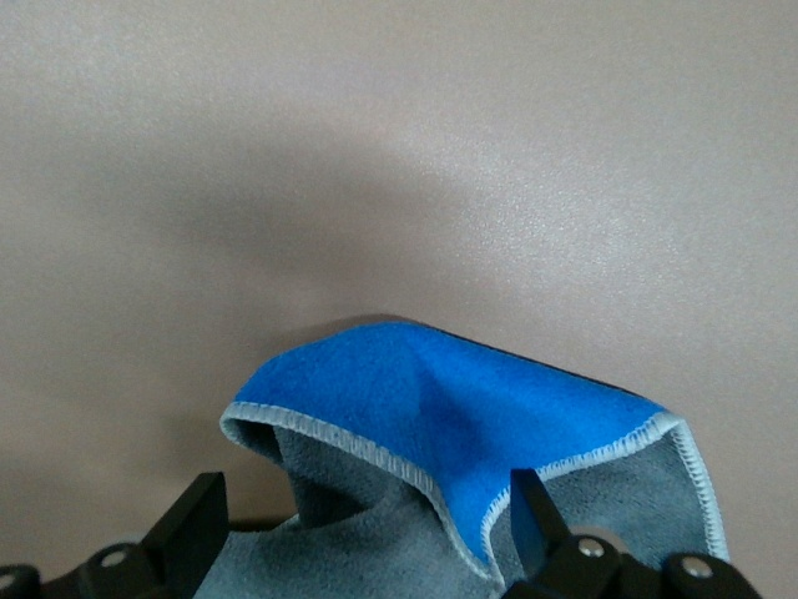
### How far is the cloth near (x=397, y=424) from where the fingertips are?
30 millimeters

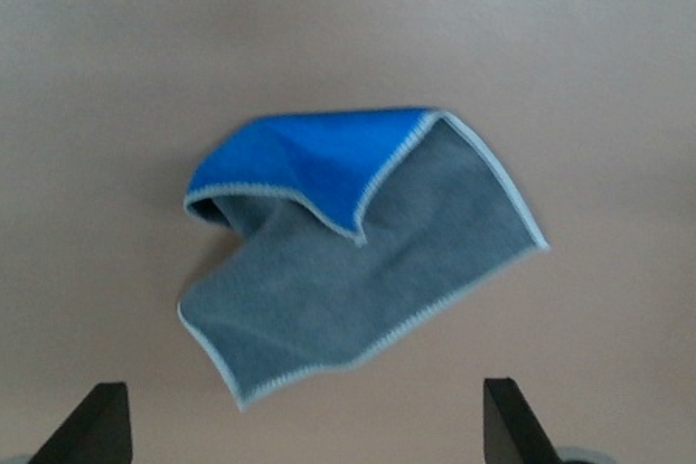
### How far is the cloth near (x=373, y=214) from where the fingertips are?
202 millimeters

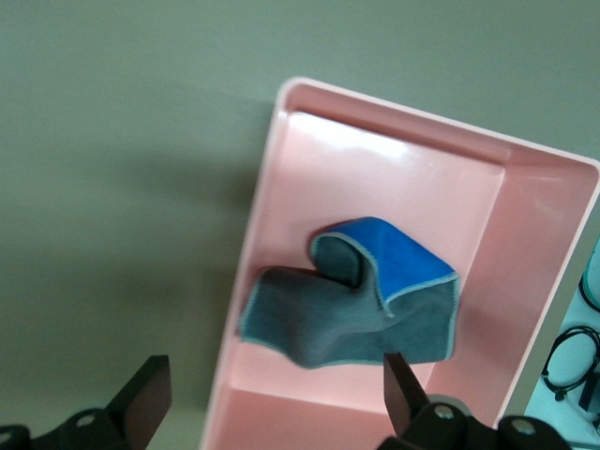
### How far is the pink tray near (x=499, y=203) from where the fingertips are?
294 millimeters

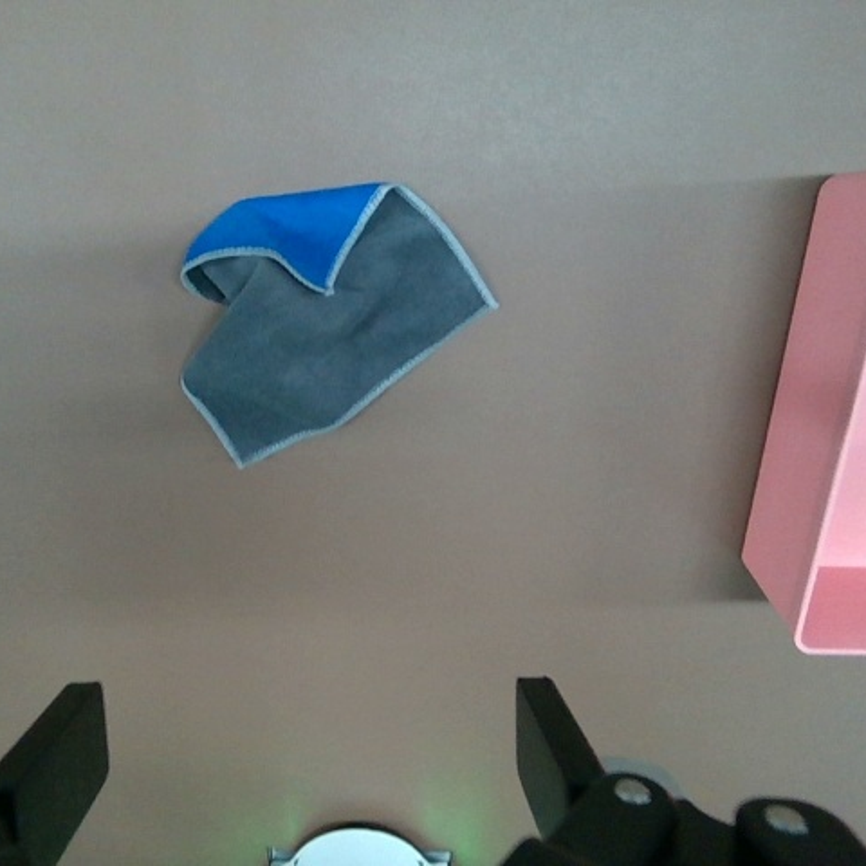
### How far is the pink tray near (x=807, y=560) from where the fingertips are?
434 millimeters

